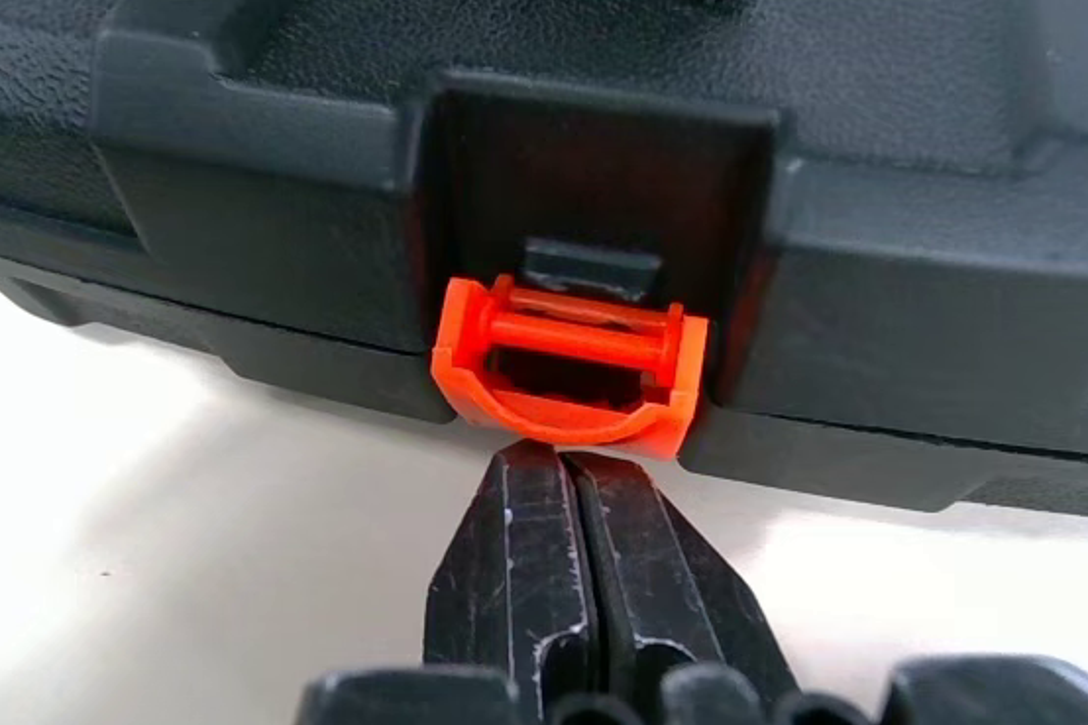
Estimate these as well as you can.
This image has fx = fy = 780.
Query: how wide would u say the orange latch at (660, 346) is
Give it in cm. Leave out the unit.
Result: 1.5
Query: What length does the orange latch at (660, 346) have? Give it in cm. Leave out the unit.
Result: 2.6
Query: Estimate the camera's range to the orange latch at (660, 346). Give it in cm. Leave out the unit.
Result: 7.7
